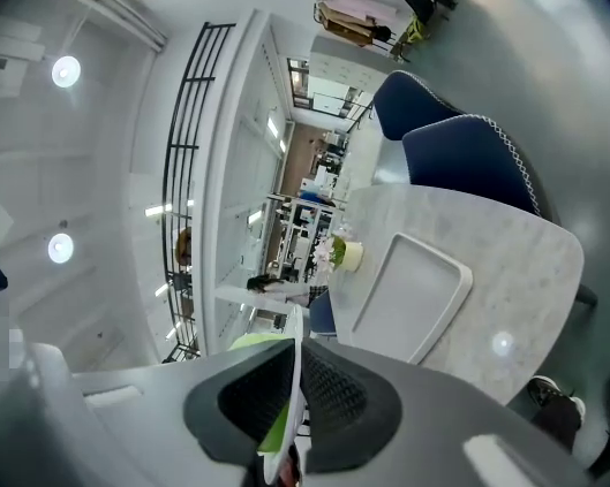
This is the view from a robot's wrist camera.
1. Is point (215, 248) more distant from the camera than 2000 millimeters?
Yes.
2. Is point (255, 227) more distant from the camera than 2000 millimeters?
Yes.
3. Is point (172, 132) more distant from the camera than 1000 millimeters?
Yes.
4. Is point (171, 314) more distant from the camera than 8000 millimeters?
No.
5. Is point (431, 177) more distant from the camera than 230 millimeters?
Yes.
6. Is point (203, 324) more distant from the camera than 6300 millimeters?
No.
